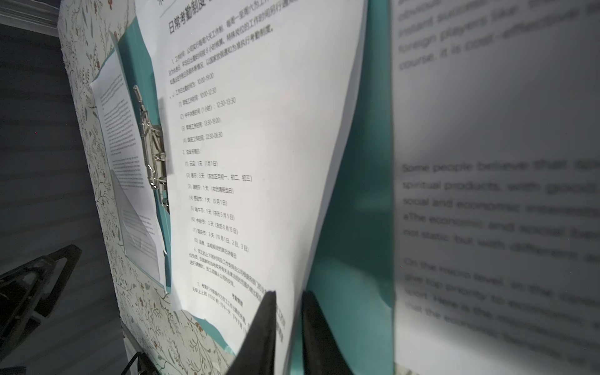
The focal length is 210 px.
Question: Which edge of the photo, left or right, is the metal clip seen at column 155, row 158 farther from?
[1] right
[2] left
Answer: [1] right

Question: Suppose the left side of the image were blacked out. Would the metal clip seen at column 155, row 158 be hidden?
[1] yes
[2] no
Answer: [1] yes

